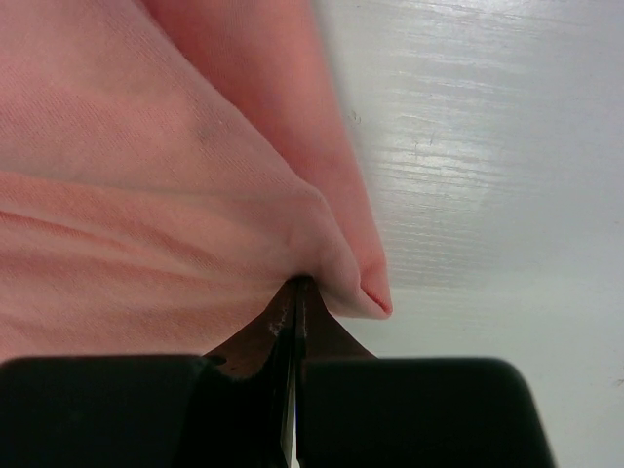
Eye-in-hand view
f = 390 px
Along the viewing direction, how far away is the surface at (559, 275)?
142mm
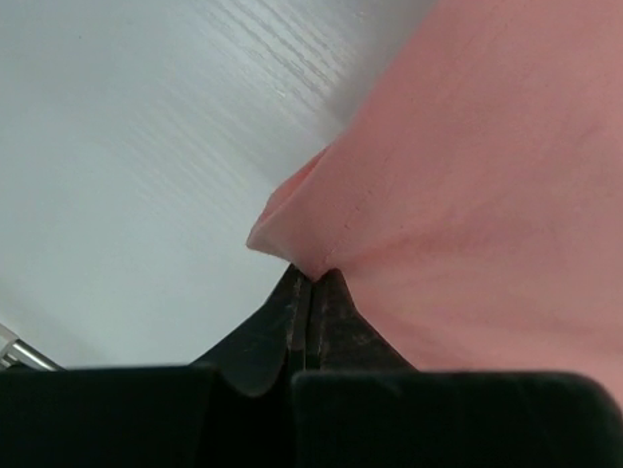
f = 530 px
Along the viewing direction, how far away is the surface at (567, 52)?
153mm
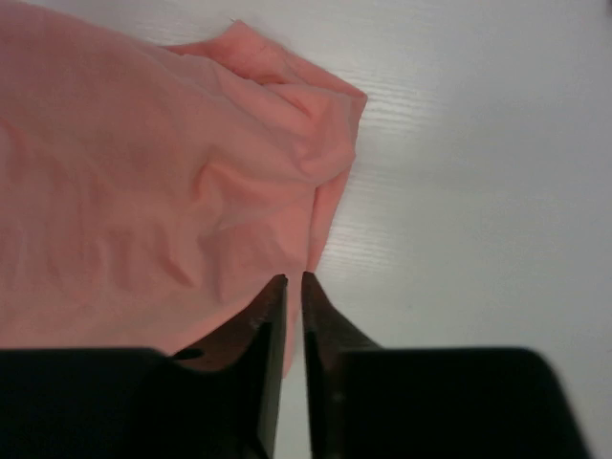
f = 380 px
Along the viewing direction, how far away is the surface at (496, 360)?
33mm
